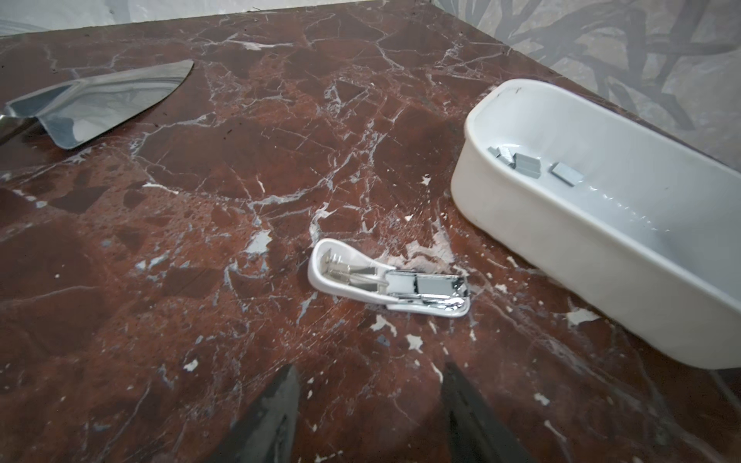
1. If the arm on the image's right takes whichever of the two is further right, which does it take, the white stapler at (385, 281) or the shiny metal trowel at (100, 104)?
The white stapler.
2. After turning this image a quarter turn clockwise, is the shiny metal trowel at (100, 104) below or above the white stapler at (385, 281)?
Above.
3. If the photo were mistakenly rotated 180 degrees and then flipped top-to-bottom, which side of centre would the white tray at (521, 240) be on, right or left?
Left.
